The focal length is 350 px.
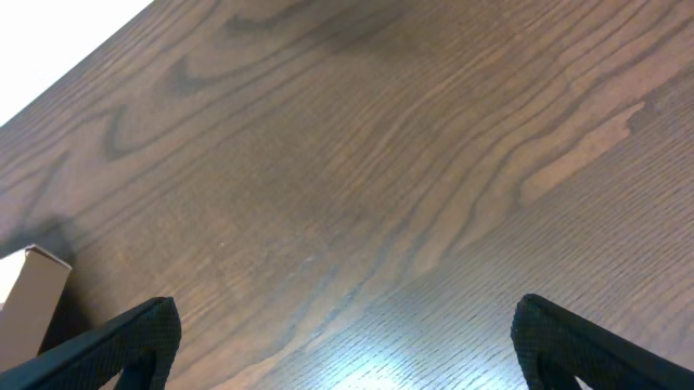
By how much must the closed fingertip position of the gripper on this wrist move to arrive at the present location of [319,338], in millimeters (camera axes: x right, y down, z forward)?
(-21, 92, 213)

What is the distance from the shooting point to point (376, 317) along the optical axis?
30.2 cm

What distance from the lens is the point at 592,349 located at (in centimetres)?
6.5

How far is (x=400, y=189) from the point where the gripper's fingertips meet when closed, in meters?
0.21

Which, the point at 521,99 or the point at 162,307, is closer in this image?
the point at 162,307

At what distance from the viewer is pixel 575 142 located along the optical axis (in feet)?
0.93

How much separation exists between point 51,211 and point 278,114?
248 millimetres

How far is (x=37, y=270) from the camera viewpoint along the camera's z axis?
306 mm

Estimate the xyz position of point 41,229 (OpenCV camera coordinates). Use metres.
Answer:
(-0.299, 0.035, 0.345)

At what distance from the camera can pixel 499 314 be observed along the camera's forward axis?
0.947ft

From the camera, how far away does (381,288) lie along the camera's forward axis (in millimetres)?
302

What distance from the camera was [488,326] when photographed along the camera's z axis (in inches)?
11.40

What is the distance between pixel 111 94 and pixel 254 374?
29.7 centimetres

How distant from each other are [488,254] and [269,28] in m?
0.28

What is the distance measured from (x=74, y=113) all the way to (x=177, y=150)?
0.12m

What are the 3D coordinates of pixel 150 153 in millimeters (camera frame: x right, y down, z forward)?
(-183, -38, 331)

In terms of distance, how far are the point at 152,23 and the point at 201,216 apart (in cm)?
19.0

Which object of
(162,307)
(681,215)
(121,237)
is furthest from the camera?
(121,237)

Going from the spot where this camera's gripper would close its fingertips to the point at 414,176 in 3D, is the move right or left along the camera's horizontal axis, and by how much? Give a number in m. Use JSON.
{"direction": "right", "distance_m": 0.060}

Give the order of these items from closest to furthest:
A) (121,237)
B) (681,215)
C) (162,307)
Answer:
1. (162,307)
2. (681,215)
3. (121,237)

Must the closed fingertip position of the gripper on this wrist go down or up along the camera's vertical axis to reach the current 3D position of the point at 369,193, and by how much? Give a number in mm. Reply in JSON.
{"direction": "up", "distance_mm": 35}

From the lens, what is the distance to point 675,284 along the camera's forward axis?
0.892 ft

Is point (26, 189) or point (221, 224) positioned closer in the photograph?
point (221, 224)

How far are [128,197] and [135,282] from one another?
81 mm

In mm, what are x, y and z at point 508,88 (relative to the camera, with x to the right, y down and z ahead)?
(136, -87, 290)

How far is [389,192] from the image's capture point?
302 mm
